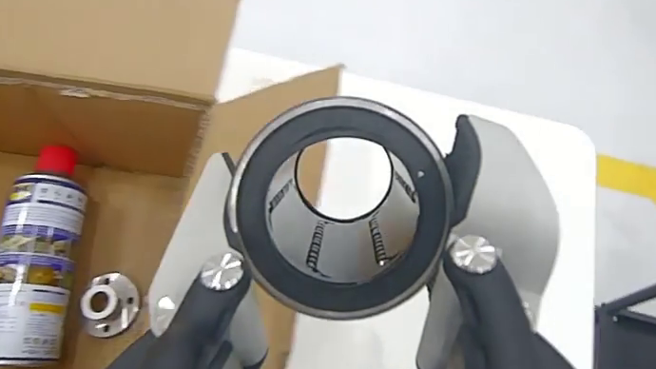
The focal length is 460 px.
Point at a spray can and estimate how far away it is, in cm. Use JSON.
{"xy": [19, 327], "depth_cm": 34.2}
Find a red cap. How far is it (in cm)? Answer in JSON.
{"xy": [57, 160], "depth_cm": 41.7}
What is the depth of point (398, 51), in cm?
149.9
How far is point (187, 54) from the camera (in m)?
0.336
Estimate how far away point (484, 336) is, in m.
0.074
